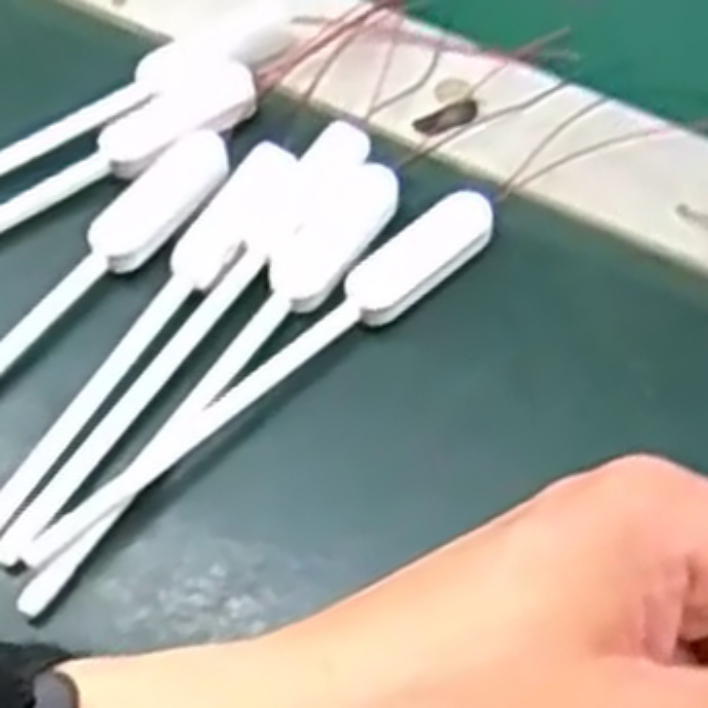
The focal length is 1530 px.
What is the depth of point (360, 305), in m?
0.37
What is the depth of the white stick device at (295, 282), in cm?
37.5
